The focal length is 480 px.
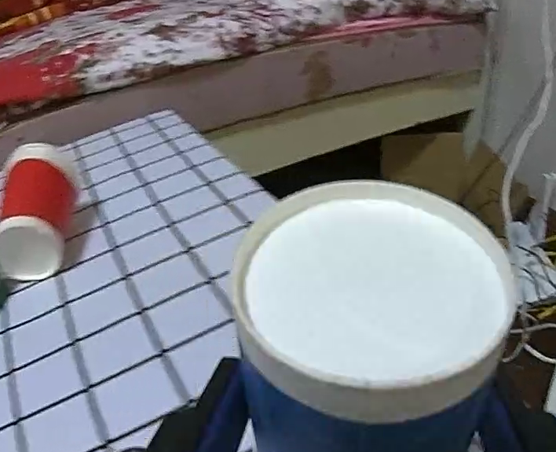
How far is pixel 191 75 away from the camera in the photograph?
24.61 inches

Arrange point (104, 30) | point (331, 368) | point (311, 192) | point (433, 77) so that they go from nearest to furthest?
point (331, 368), point (311, 192), point (104, 30), point (433, 77)

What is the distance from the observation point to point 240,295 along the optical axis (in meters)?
0.085

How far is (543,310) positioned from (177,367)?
74.0 cm

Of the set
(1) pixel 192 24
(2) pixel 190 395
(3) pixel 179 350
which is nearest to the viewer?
(2) pixel 190 395

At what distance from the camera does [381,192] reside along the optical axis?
101mm

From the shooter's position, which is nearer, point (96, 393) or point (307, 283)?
point (307, 283)

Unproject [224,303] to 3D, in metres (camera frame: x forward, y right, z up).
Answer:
(0.271, -0.031, -0.044)

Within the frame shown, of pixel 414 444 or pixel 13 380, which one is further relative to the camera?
pixel 13 380

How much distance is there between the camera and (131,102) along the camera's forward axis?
597 mm

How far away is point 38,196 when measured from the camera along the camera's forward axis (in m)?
0.307

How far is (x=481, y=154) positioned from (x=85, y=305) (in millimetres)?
899

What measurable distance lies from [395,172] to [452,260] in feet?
3.157

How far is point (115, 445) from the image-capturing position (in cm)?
20.0

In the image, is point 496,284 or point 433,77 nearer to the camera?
point 496,284

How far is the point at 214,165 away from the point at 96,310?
0.183 meters

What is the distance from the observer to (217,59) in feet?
2.080

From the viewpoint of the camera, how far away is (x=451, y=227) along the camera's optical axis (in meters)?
0.093

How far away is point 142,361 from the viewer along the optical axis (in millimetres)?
243

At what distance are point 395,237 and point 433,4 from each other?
84.7cm

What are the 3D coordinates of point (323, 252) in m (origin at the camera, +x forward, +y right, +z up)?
(0.090, 0.009, -0.005)

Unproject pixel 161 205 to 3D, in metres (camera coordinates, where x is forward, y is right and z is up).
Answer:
(0.374, -0.092, 0.016)

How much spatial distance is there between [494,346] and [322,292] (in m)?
0.031
